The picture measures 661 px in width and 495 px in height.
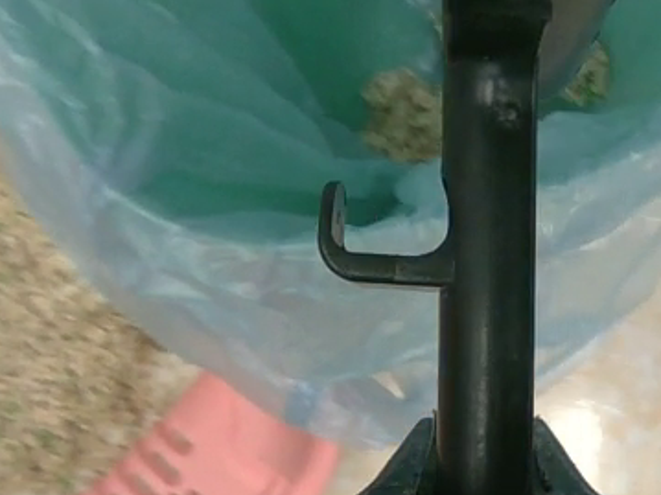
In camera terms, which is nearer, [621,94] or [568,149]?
[568,149]

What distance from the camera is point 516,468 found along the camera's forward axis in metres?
0.107

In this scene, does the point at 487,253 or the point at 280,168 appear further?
the point at 280,168

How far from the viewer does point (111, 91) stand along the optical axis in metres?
0.190

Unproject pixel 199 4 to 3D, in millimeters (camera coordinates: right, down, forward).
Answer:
(-38, -74, 266)

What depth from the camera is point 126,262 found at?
19.2cm

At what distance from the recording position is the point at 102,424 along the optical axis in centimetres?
43.3

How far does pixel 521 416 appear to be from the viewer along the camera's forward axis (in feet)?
0.353

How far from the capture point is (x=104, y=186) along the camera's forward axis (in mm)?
182

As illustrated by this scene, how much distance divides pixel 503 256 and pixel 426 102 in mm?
324

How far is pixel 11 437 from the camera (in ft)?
1.421

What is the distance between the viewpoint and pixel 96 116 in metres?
0.187

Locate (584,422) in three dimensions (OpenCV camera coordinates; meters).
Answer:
(0.136, 0.094, 0.408)

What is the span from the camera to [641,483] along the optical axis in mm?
399

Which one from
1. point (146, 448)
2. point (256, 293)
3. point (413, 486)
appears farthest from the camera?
point (146, 448)

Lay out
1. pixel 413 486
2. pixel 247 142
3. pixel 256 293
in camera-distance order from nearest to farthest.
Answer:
pixel 413 486 → pixel 256 293 → pixel 247 142

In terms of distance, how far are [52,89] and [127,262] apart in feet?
0.127

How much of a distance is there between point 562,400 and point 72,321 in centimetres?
25.7

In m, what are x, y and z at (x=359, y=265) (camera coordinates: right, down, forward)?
(0.005, 0.003, 0.113)

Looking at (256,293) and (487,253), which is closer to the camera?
(487,253)

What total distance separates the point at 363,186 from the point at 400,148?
147 millimetres

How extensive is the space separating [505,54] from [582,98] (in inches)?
10.99

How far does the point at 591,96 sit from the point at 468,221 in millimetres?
289
